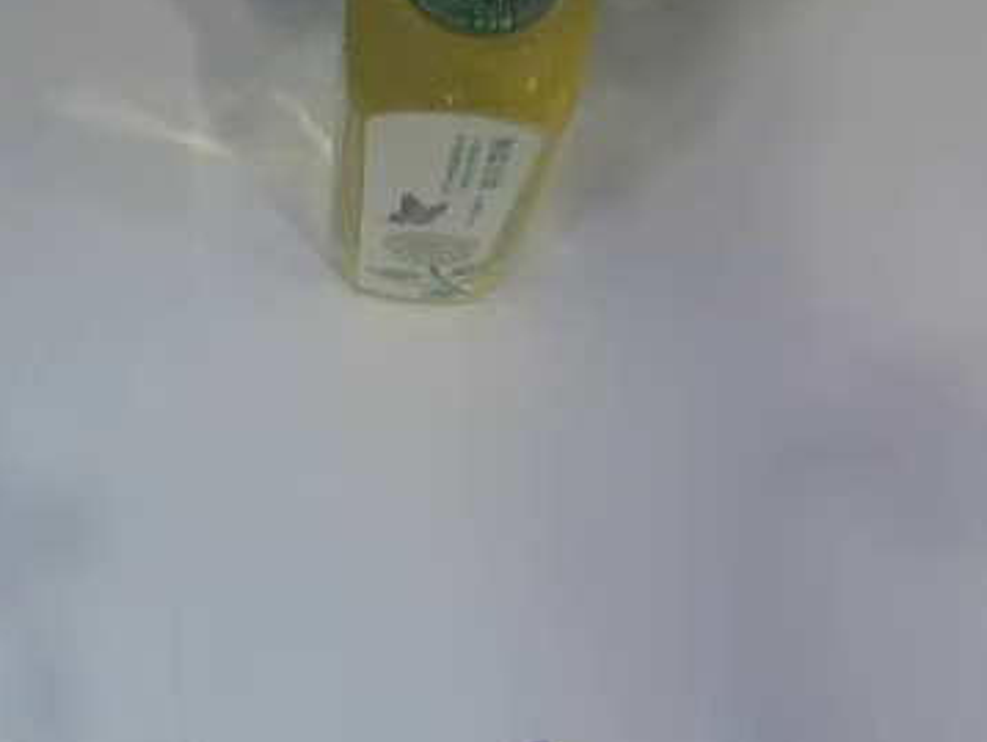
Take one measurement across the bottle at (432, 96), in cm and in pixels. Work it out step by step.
True size ≈ 5.5 cm
Endpoints: (346, 91), (572, 106)
Size in pixels = sqrt((572 - 346)^2 + (106 - 91)^2) = 226 px
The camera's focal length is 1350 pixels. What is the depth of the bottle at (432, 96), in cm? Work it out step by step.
Distance from the camera = focal length * true size / size in pixels = 1350 * 5.5 / 226 = 32.9 cm
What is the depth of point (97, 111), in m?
0.46
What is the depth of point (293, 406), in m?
0.44
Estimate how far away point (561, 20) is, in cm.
31.6
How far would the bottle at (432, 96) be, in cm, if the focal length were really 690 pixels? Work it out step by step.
Distance from the camera = focal length * true size / size in pixels = 690 * 5.5 / 226 = 16.8 cm
